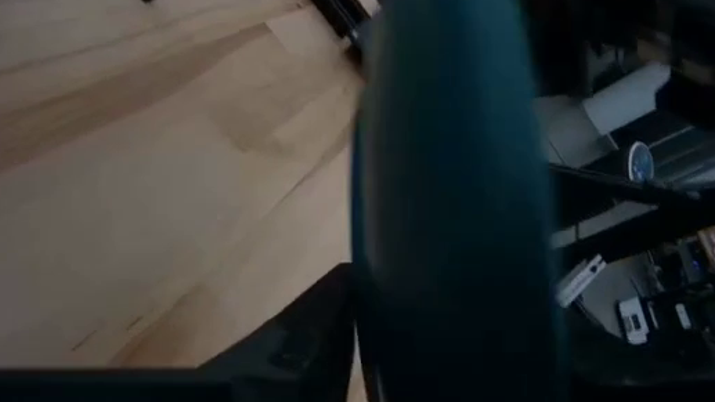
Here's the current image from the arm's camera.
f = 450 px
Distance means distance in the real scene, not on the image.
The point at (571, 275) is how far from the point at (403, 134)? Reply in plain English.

As the crow flies, the point at (403, 134) to the point at (571, 275) is 24.1 in.

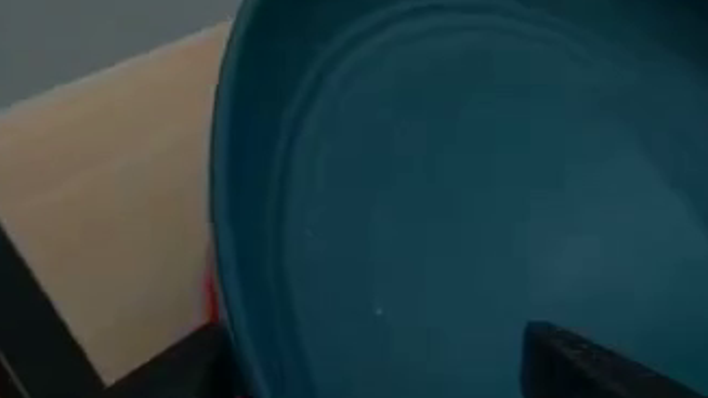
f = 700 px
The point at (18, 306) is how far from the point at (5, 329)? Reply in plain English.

As the crow flies, the point at (5, 329) to the point at (18, 306) is 0.2 in.

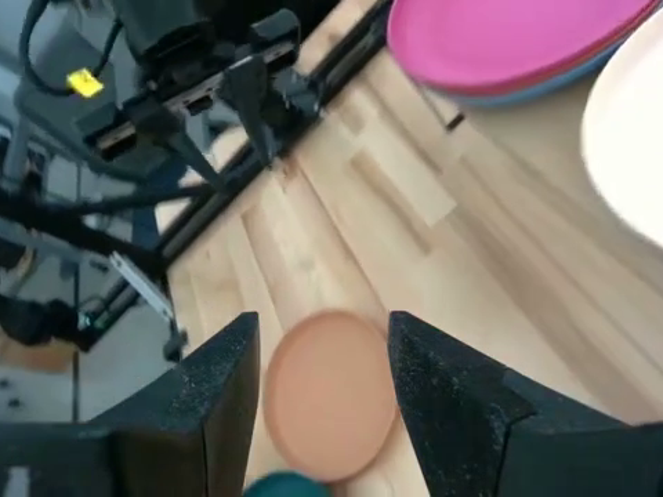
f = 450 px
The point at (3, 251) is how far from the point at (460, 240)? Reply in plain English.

As the crow flies, the point at (460, 240) to the point at (3, 251) is 111.8 in.

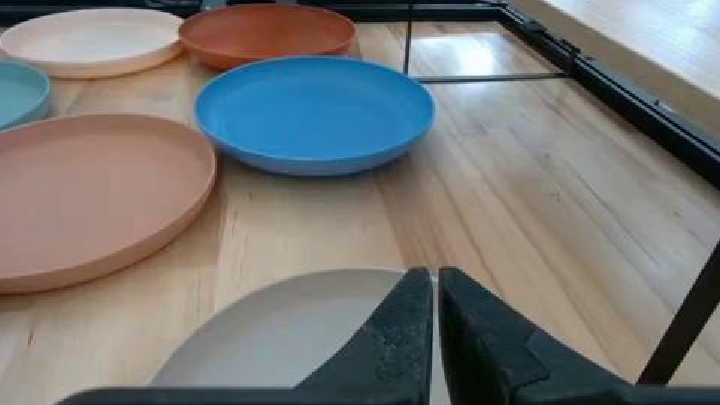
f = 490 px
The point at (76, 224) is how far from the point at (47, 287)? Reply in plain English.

As the crow flies, the point at (47, 287) to the point at (76, 224) is 2.2 in.

